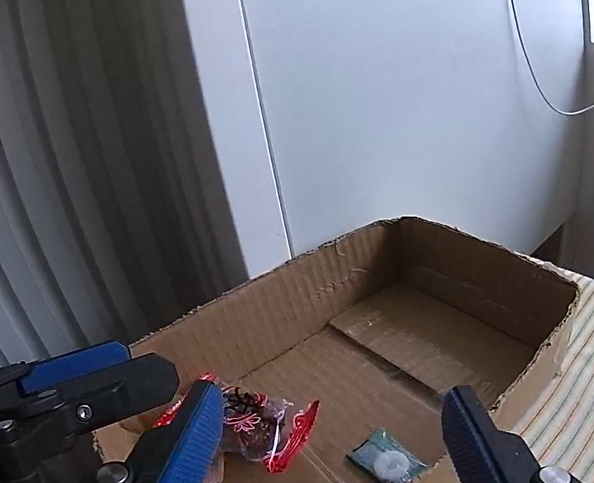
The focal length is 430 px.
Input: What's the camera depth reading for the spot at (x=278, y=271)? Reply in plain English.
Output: The camera is separated from the spot at (x=278, y=271) by 29.3 centimetres.
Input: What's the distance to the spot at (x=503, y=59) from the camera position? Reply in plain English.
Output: Looking through the camera, the spot at (x=503, y=59) is about 41.3 centimetres away.
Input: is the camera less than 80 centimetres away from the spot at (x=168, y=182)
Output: yes
